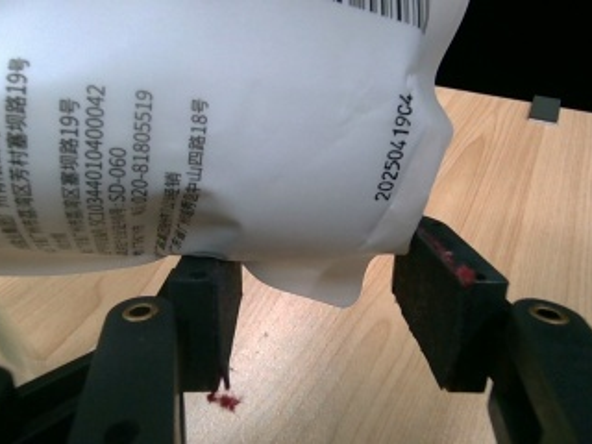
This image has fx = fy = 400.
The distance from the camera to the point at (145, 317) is 6.6 cm.
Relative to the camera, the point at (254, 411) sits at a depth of 14.8 cm.
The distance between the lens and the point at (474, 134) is 30.9 cm.
